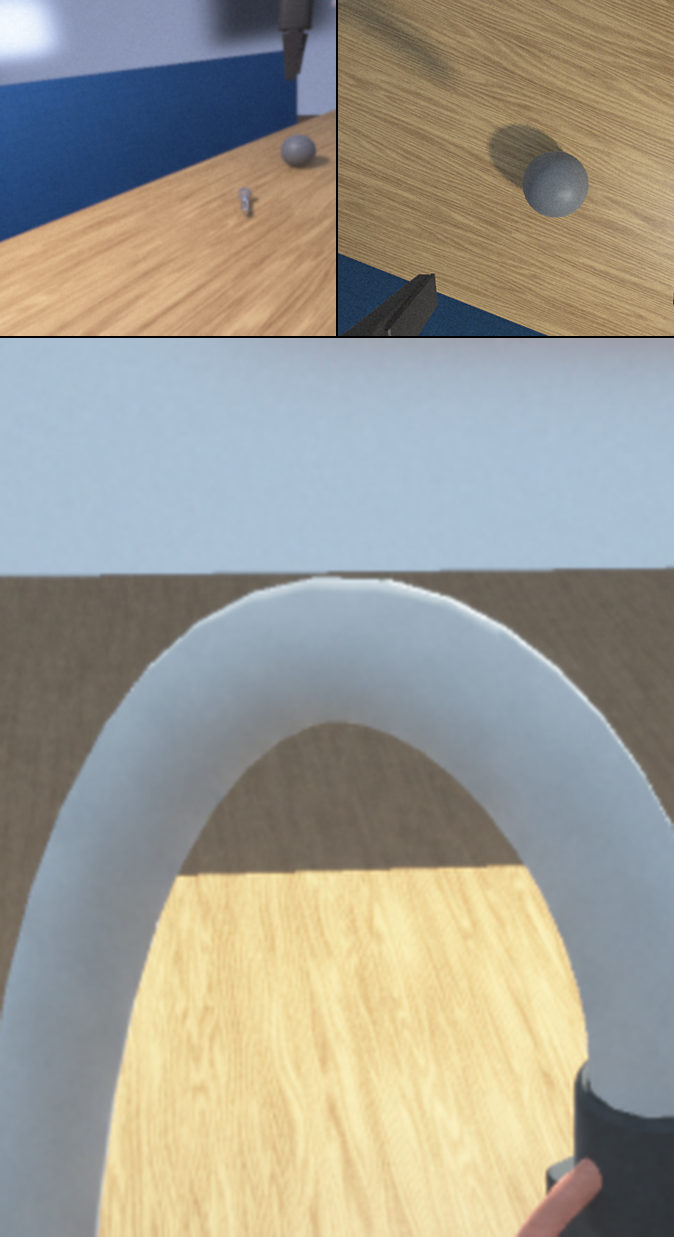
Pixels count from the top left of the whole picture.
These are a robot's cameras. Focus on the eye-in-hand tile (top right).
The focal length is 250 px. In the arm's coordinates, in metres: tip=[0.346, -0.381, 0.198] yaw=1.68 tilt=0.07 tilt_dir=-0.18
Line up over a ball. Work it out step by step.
Ball: pixel (555, 184)
Going straight down, the gripper lands at: (554, 202)
Gap right in the image ≈ 0.002 m
Gap up in the image ≈ 0.017 m
Image right, in the arm's axes = (cos(yaw), sin(yaw)) = (cos(1.68), sin(1.68)) = (-0.109, 0.994)
Image up, in the arm's axes = (-sin(yaw), cos(yaw)) = (-0.994, -0.109)
Move = gap right × image right + gap up × image up = 0.002 × (-0.109, 0.994) + 0.017 × (-0.994, -0.109) = (-0.017, 0.000) m
New position = tip + move = (0.346, -0.381) + (-0.017, 0.000) = (0.329, -0.381) m
Distance to move = √((-0.017)² + 0.000²) = 0.017 m
Already lined up (within 0.02 m)? 0.017 < 0.02, so yes
